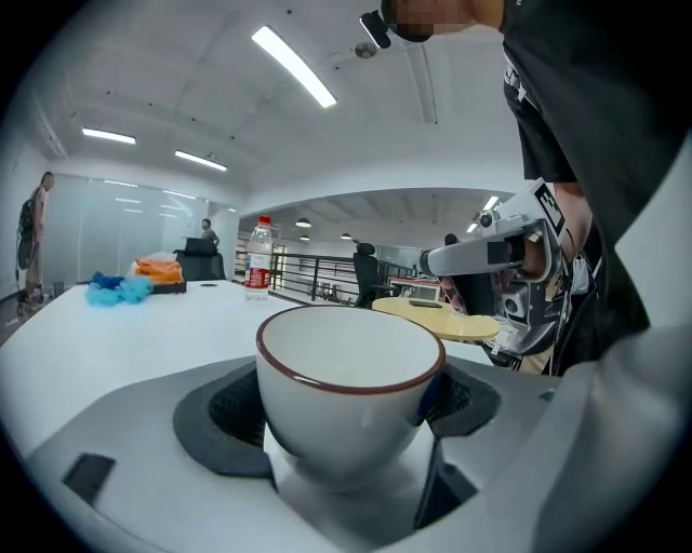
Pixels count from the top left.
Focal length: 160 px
Could you check which is nearer to the camera, the point at column 248, row 181 or the point at column 442, row 157?
Between the point at column 442, row 157 and the point at column 248, row 181, the nearer to the camera turns out to be the point at column 442, row 157.
Compare the depth of the point at column 416, row 187 and the point at column 250, row 217. Which is farther?
In this photo, of the point at column 416, row 187 and the point at column 250, row 217, the more distant one is the point at column 250, row 217.
closer to camera: the point at column 207, row 295 or the point at column 261, row 165?
Between the point at column 207, row 295 and the point at column 261, row 165, the one that comes first in depth is the point at column 207, row 295.
